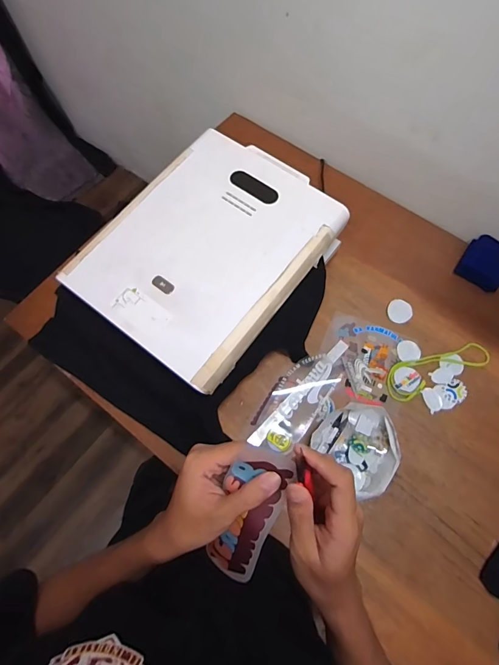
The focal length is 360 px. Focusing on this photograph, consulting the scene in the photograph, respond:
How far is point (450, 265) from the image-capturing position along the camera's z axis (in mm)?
922

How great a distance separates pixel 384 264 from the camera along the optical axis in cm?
94.0

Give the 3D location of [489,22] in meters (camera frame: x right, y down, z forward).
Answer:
(0.532, -0.688, 0.797)

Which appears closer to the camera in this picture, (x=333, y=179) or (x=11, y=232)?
(x=333, y=179)

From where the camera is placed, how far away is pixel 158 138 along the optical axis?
1.945 metres

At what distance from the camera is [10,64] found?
1748mm

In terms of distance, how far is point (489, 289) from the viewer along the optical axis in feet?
2.889

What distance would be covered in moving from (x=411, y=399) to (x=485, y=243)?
0.462 m

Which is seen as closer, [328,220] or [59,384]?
[328,220]

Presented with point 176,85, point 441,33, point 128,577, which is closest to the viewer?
point 128,577

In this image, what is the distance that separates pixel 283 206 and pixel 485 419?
64.1 cm

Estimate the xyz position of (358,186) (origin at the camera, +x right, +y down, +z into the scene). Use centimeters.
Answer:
(30.7, -41.2, 101.7)

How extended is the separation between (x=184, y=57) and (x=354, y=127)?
1144mm

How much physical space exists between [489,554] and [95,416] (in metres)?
1.420

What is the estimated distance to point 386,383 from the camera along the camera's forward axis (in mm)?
821

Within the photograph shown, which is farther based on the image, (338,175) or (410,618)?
(338,175)

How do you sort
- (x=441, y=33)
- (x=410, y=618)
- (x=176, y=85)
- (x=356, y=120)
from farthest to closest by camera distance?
(x=176, y=85)
(x=356, y=120)
(x=441, y=33)
(x=410, y=618)

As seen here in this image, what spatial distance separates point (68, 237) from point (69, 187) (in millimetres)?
798

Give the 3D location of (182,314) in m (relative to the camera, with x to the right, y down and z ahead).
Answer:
(-0.131, -0.035, 0.709)

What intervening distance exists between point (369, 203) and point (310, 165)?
19.9 centimetres

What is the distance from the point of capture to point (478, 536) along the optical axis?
0.717m

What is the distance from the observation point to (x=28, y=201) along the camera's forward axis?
4.147 ft

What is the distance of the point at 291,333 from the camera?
0.810m
